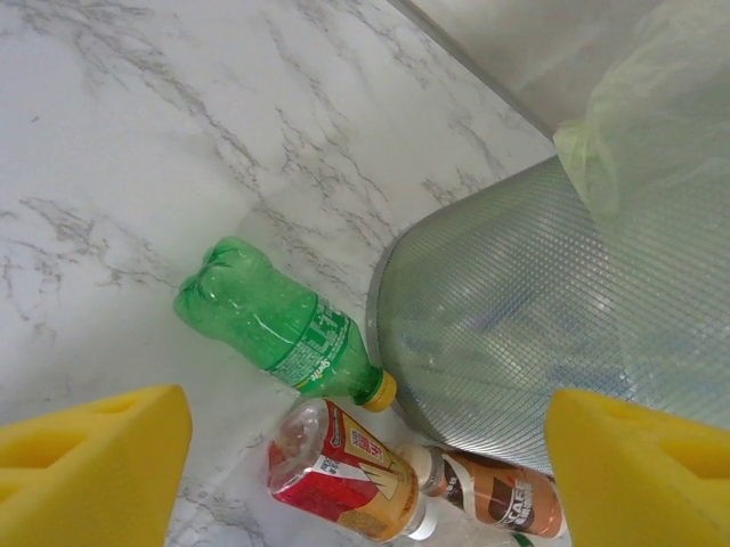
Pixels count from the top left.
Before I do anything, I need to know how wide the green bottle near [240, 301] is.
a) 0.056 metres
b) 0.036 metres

a

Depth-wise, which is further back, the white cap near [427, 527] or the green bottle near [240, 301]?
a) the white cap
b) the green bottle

a

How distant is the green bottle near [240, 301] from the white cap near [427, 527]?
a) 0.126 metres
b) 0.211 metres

b

